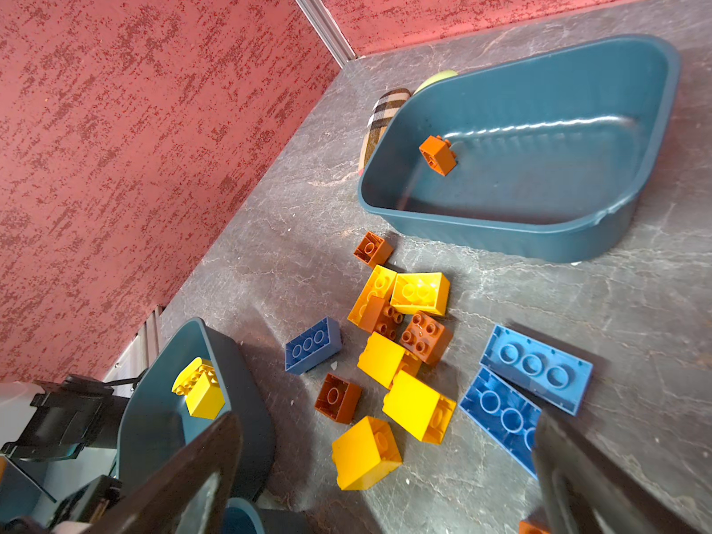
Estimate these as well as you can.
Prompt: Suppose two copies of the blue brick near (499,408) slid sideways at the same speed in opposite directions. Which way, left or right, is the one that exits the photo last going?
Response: left

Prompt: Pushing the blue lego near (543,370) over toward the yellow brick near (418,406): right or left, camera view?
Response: left

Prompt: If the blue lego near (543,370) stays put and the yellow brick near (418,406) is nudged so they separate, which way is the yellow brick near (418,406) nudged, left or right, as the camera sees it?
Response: left

